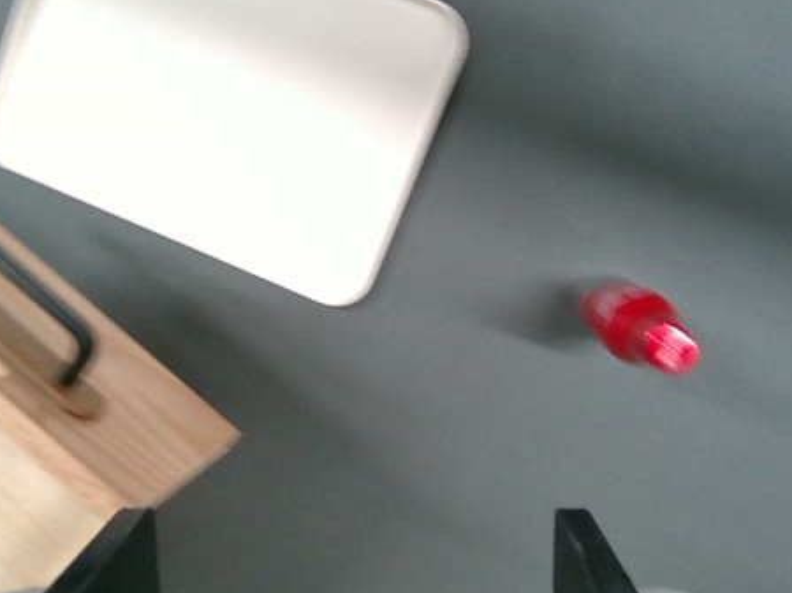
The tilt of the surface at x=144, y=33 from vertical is 90 degrees.
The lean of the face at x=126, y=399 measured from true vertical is 1 degree.
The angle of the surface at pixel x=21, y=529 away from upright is 88 degrees.
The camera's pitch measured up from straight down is 8 degrees.
